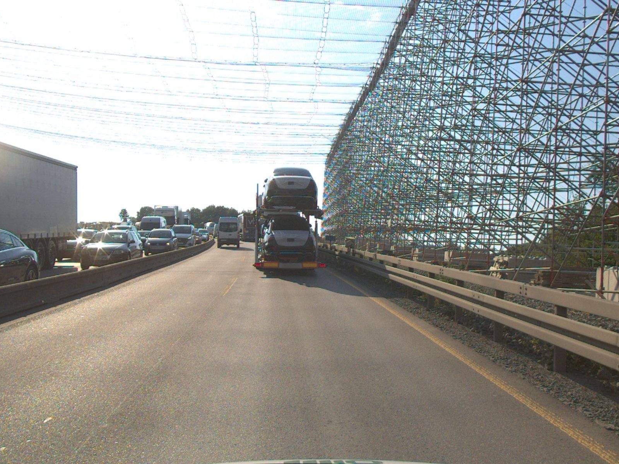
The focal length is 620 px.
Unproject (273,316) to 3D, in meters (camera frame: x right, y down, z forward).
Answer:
(-0.67, 1.47, 11.42)

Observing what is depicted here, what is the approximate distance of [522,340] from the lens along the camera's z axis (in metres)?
8.96

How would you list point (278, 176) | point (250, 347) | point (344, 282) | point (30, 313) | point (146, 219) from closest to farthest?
point (250, 347), point (30, 313), point (344, 282), point (278, 176), point (146, 219)

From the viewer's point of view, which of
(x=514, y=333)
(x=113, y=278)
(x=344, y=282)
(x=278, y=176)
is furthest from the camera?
(x=278, y=176)

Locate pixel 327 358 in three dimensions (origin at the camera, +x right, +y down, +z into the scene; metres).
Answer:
(0.23, 1.48, 7.70)

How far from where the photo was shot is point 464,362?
24.8 feet

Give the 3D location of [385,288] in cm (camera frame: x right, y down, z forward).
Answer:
(209, 149, 1731)

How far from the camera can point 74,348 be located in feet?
26.2

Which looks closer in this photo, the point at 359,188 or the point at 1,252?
the point at 1,252

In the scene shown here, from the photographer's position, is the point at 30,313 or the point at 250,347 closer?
the point at 250,347

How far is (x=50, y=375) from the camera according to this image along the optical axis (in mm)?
6427

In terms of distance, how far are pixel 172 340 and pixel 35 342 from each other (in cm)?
181

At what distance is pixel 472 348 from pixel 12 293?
797 cm

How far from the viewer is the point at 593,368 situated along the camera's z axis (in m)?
7.27

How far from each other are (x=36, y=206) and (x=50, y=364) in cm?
1653

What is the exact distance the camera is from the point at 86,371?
674 cm

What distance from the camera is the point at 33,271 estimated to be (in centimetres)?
1377

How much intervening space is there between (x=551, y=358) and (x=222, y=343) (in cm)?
417

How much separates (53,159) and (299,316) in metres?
16.2

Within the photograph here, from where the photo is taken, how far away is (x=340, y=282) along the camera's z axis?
19437mm

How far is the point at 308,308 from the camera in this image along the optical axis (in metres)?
12.8

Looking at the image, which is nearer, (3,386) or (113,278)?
(3,386)

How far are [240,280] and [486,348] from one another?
12019 mm
